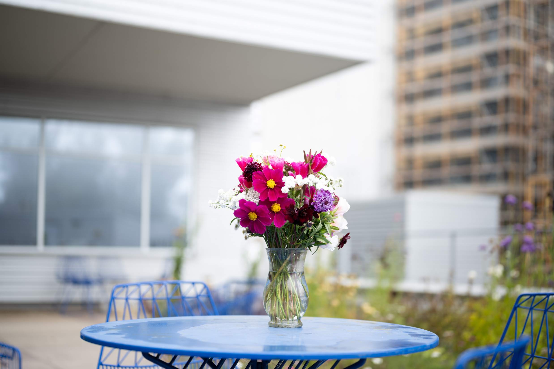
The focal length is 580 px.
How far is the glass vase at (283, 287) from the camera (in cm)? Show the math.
Edges: (285, 248), (285, 327)
Physical size ≈ 27.6 cm
Apparent size = 327 − 248 = 79 px
Depth = focal length × physical size ÷ apparent size = 580 × 27.6 ÷ 79 = 202.6 cm
